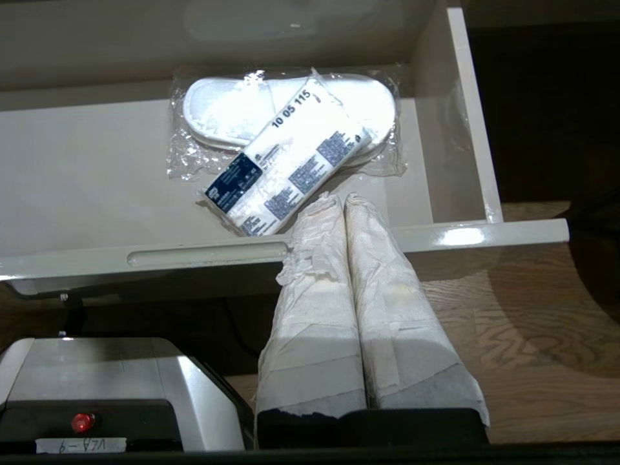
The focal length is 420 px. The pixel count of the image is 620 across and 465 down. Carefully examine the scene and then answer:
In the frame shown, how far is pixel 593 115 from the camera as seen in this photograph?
1005 mm

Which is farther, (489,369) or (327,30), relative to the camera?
(489,369)

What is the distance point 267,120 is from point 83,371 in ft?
1.515

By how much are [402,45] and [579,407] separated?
814 millimetres

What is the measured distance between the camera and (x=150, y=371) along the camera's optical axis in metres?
0.625

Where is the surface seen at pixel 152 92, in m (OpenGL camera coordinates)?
(-0.220, 0.196, -0.581)

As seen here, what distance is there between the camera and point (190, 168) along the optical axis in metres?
0.553

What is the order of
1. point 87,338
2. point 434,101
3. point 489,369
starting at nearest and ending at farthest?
point 434,101 < point 87,338 < point 489,369

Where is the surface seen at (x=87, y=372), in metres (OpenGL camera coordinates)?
(-0.334, -0.211, -0.618)

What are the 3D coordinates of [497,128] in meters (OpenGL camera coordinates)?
(0.448, 0.248, -0.993)

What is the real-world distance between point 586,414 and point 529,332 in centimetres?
19.8

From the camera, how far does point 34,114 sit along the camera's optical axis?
573mm

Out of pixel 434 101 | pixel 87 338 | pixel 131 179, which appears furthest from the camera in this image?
pixel 87 338

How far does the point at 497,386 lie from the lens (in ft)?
2.824

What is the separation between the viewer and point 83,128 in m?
0.569

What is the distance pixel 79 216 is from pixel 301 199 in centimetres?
29.5

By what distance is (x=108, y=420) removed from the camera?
1.980ft

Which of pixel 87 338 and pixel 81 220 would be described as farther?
pixel 87 338

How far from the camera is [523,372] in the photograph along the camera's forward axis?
0.870 m

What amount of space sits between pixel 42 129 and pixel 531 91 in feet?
3.389

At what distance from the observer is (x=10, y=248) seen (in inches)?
20.71

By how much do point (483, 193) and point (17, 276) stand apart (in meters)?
0.393
